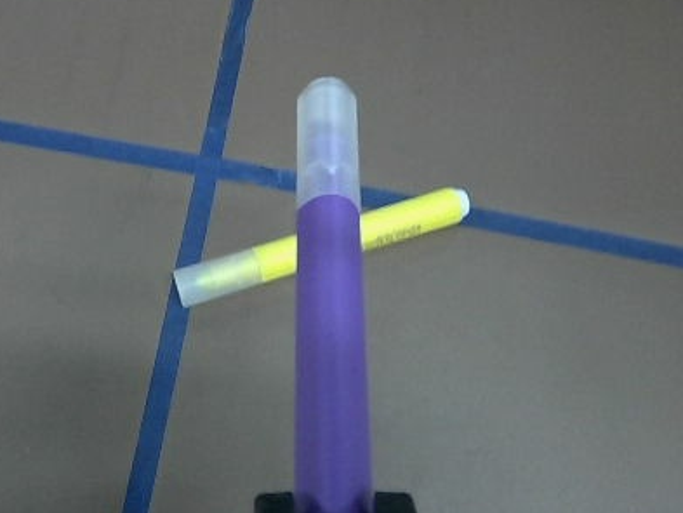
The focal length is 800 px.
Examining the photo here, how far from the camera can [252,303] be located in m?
0.350

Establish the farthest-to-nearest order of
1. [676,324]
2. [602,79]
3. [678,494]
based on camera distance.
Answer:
[602,79]
[676,324]
[678,494]

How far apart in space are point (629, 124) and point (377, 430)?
7.82 inches

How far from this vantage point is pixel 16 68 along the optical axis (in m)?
0.363

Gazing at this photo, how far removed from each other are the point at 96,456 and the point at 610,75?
1.003 feet

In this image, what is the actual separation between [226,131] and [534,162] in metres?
0.148

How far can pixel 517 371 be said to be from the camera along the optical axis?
36.2 cm

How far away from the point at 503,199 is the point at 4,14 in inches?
9.92

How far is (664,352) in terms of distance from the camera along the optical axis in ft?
1.236

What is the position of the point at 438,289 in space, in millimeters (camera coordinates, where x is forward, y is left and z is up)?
(367, -43, -15)

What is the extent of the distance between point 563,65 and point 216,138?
0.179 m

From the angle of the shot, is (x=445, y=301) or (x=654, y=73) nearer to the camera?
(x=445, y=301)

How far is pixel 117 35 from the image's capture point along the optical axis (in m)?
0.376

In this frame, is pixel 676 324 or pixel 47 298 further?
pixel 676 324

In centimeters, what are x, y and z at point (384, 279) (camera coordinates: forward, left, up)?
(36.4, -1.9, -1.0)

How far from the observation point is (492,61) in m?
0.407

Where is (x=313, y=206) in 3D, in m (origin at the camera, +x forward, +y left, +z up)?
(0.188, 0.007, 0.012)

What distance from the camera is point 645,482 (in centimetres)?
35.8

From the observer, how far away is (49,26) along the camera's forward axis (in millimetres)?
372

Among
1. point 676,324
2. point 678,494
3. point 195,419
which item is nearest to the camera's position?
point 195,419

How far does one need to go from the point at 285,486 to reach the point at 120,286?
11.0 centimetres

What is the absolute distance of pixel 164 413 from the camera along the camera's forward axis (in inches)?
13.02

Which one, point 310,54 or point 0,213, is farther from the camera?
point 310,54
